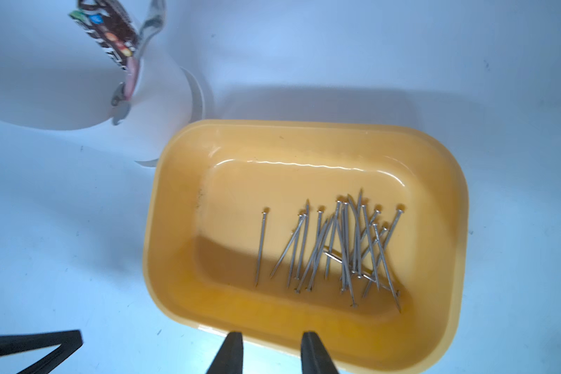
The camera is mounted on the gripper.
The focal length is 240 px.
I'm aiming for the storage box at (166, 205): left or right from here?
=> left
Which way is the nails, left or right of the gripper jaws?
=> right
